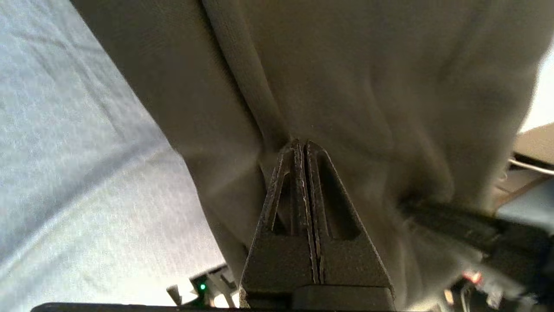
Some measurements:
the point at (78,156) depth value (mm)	180
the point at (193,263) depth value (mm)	262
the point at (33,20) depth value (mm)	143
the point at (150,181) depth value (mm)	205
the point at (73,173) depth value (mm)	184
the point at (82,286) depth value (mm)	228
